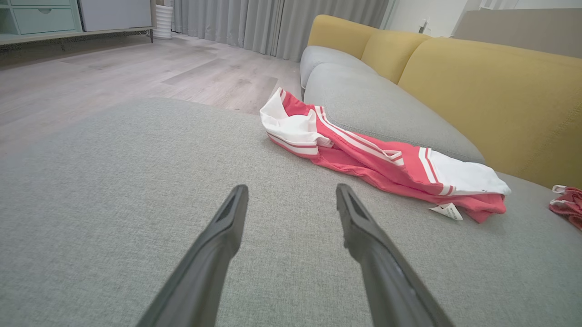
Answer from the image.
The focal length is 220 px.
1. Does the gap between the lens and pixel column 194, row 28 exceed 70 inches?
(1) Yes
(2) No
1
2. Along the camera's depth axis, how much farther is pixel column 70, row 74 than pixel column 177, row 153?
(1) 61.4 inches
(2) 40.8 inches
2
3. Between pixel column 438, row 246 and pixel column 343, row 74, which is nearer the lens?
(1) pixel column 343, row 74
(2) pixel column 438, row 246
2
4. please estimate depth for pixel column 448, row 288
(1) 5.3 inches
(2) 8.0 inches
2
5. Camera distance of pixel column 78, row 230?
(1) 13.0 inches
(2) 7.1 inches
2
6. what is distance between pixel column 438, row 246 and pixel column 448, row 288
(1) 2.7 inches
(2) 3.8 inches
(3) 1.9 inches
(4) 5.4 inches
3
